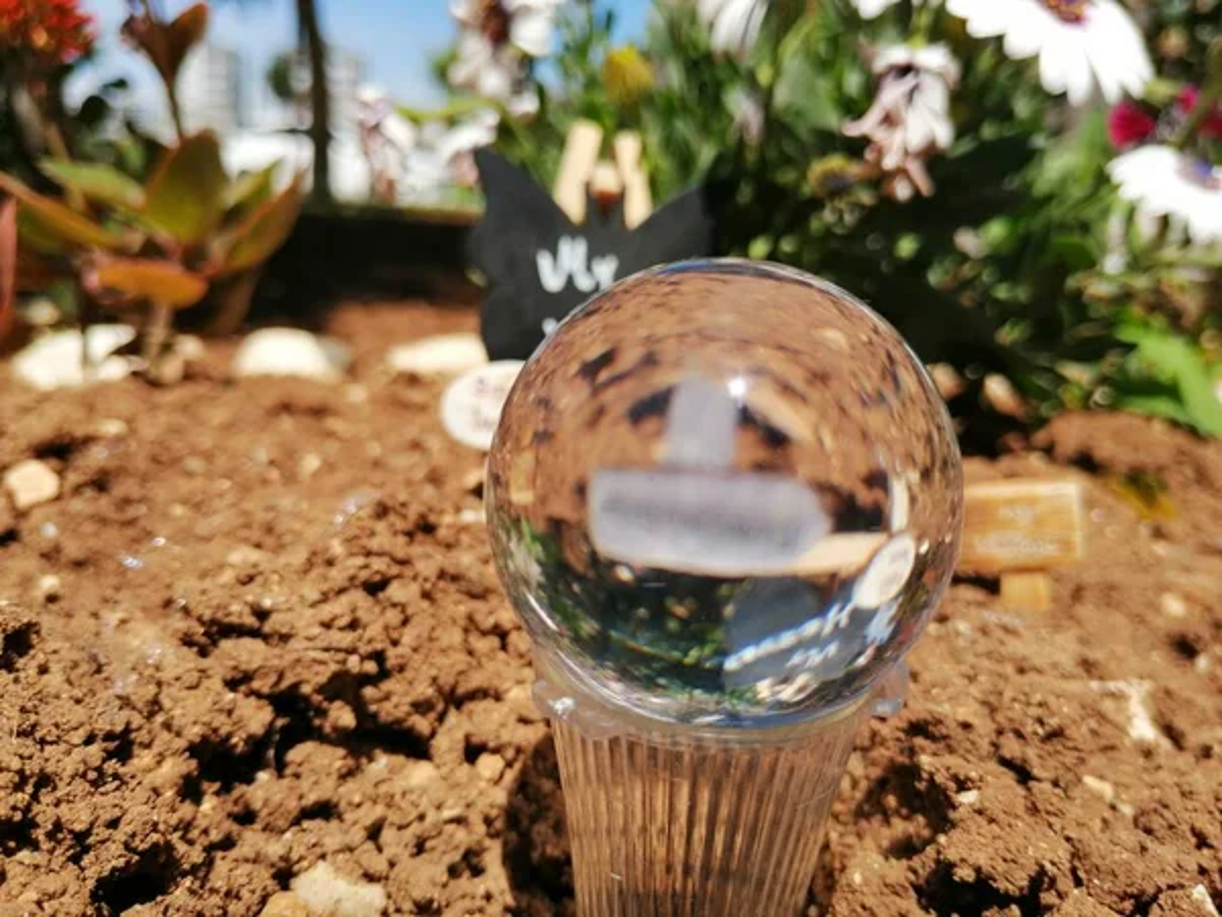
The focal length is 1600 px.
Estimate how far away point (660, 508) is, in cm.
33.2
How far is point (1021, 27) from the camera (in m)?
0.519
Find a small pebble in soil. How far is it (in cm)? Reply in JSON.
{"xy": [68, 357], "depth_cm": 70.3}
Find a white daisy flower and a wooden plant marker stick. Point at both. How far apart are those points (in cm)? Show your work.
White daisy flower: pixel (909, 115), depth ≈ 51.9 cm
Wooden plant marker stick: pixel (1023, 534), depth ≈ 49.7 cm
Gap in the image plane ≈ 13.8 cm
Depth gap = 51.9 - 49.7 = 2.2 cm
Straight-line distance = √(gap in the image plane² + depth gap²) = √(13.8² + 2.2²) = 14.0 cm
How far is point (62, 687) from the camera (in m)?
0.409
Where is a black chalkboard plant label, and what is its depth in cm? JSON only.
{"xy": [565, 253], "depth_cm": 52.7}
